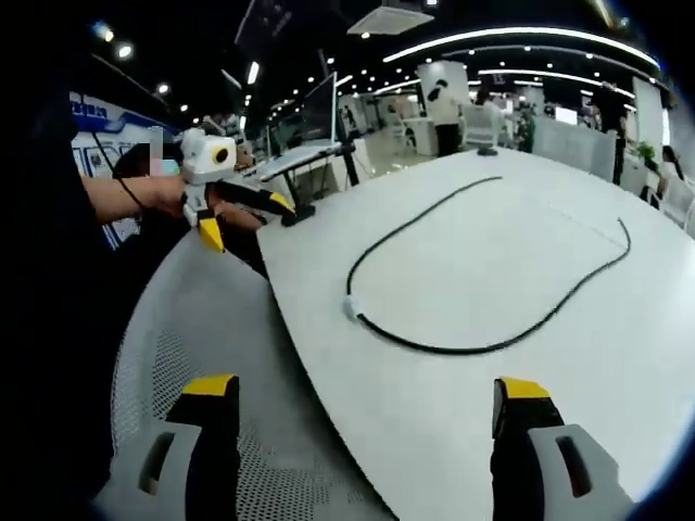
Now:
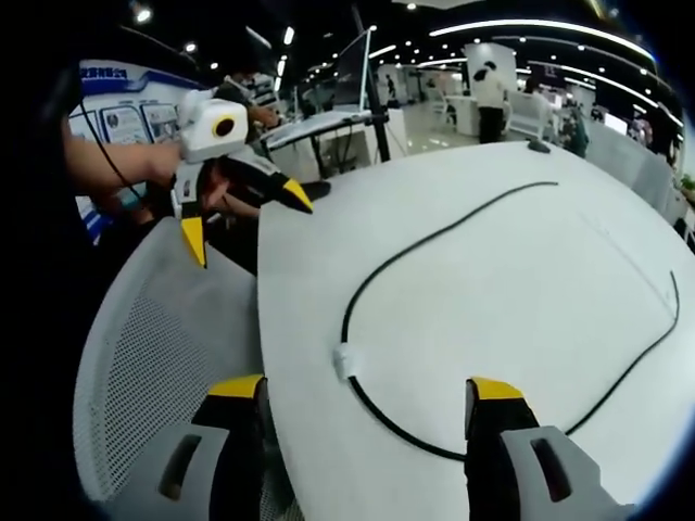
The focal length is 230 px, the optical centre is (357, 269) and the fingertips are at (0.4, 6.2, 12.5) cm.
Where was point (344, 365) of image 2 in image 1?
[353, 307]
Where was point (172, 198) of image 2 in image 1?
[185, 211]
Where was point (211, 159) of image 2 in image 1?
[210, 182]
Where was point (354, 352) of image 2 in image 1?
[359, 298]
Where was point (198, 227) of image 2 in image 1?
[214, 224]
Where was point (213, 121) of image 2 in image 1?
[213, 150]
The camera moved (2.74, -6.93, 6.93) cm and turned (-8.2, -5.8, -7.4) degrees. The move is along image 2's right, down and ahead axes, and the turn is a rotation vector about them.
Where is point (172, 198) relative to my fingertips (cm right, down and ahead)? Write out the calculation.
Same point in image 1: (185, 211)
Lens distortion: too large to triangulate
Estimated depth ≈ 17.3 cm
Right of the camera ≈ -19.3 cm
Down from the camera ≈ -7.5 cm
Offset = (right, down, depth) - fingertips = (-19.3, -7.5, 17.3) - (0.4, 6.2, 12.5) = (-19.7, -13.7, 4.8) cm
Between the fingers? no
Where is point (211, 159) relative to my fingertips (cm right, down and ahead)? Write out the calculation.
Same point in image 1: (210, 182)
Lens distortion: too large to triangulate
Estimated depth ≈ 20.4 cm
Right of the camera ≈ -16.9 cm
Down from the camera ≈ -12.8 cm
Offset = (right, down, depth) - fingertips = (-16.9, -12.8, 20.4) - (0.4, 6.2, 12.5) = (-17.3, -19.0, 7.9) cm
Between the fingers? no
